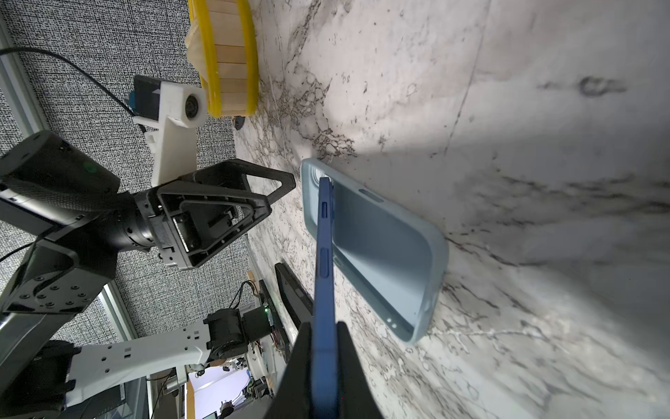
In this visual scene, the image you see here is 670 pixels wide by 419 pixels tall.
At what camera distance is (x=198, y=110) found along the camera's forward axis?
0.21 metres

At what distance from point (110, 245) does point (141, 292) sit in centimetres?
61.5

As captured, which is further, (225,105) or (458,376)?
(225,105)

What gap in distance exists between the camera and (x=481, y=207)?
0.10m

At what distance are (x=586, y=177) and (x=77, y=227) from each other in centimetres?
33.2

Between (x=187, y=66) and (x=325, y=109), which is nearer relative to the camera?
(x=325, y=109)

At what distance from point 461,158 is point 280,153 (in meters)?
0.24

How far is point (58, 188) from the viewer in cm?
18.3

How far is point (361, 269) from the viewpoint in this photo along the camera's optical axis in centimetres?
17.9

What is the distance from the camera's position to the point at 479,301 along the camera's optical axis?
103 mm

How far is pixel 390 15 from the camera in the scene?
11.6 centimetres

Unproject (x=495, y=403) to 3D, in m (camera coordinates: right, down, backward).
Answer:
(0.077, 0.085, -0.105)

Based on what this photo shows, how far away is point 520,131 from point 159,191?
215 millimetres

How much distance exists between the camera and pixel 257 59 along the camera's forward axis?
31.7 centimetres

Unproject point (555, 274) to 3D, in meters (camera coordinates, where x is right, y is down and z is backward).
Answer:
(0.077, 0.023, -0.078)

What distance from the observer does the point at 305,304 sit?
300mm

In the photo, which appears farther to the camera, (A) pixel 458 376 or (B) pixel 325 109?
(B) pixel 325 109
